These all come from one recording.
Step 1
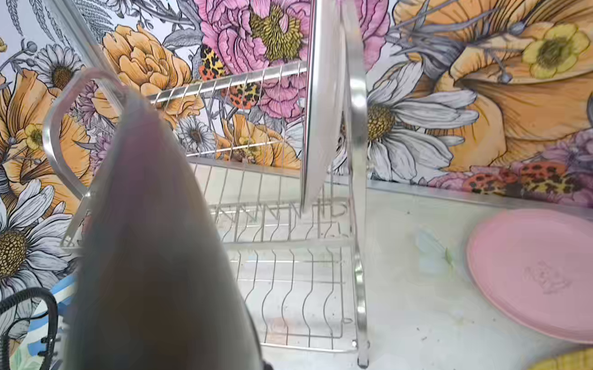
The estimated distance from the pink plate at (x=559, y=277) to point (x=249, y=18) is 61 cm.
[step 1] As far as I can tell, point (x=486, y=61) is 50 cm from the camera.
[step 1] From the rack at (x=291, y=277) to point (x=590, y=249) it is 44 cm.
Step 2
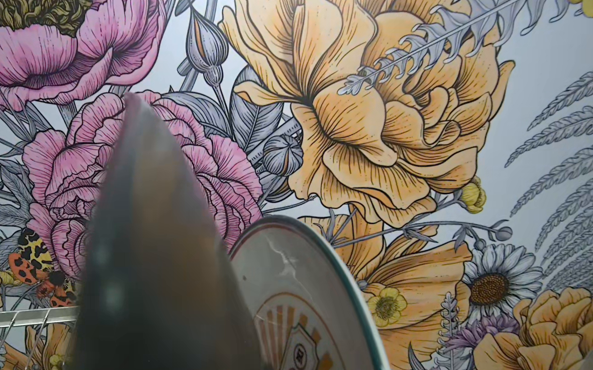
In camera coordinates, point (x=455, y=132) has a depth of 42 cm.
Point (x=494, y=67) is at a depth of 40 cm.
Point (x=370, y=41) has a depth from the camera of 38 cm.
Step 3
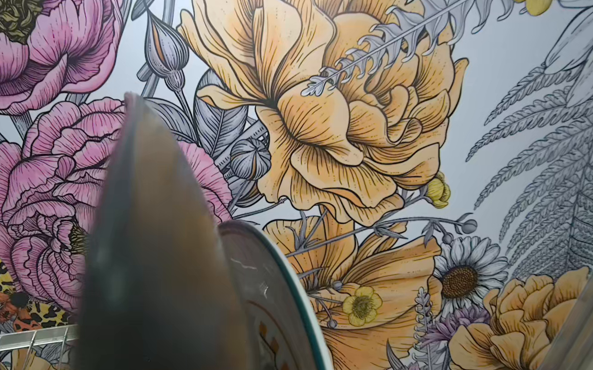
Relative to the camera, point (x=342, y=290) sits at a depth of 46 cm.
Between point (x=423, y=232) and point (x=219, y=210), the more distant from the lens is point (x=423, y=232).
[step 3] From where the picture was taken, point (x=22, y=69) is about 29 cm away.
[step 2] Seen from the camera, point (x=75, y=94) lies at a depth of 33 cm.
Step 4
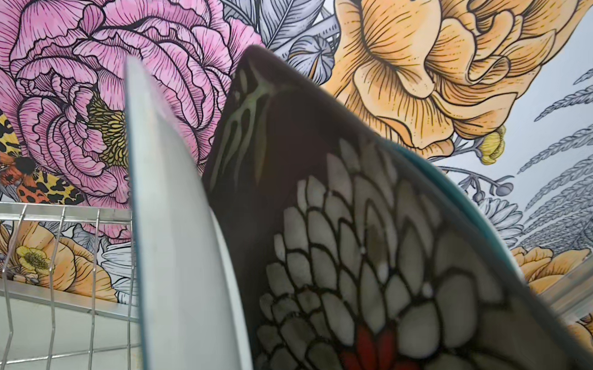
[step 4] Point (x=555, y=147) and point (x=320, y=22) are 33 cm apart.
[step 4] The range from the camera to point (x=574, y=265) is 57 cm.
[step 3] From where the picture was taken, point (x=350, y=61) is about 38 cm away.
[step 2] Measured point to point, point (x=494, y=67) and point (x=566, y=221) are 23 cm apart.
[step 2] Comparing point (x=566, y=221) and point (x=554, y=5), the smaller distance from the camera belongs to point (x=554, y=5).
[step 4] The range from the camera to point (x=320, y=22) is 33 cm.
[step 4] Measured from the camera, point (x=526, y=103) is 41 cm away.
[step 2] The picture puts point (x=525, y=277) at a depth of 50 cm.
